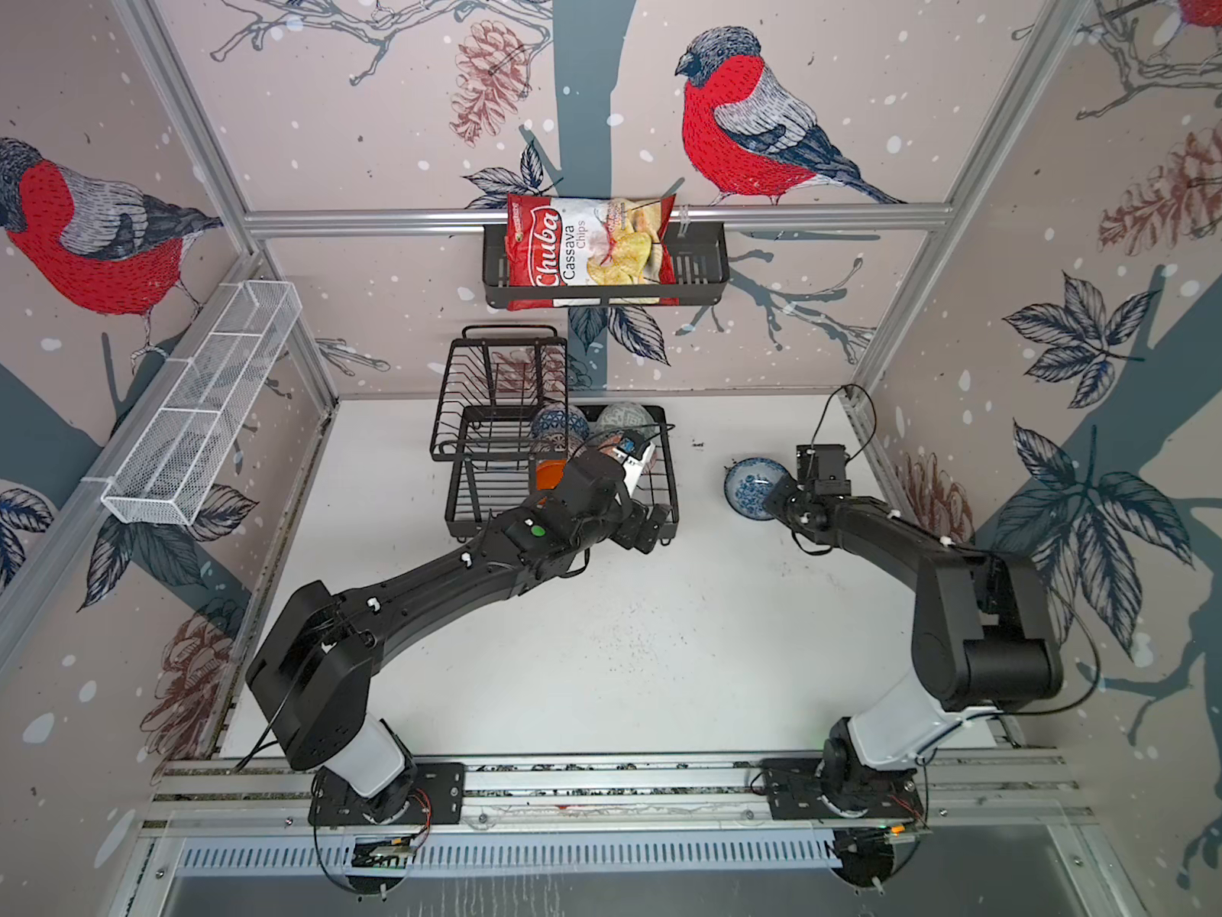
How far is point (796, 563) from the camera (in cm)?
97.6
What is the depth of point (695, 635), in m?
0.892
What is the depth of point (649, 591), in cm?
94.1
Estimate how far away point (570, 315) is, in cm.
115.3
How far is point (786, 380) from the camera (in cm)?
127.4
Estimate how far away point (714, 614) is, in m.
0.914
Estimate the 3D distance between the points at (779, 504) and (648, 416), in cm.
30.8
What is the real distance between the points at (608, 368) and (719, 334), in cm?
25.2
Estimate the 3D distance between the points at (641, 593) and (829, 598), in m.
0.324
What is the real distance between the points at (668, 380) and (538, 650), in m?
0.680
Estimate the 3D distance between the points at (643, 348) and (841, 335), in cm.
42.2
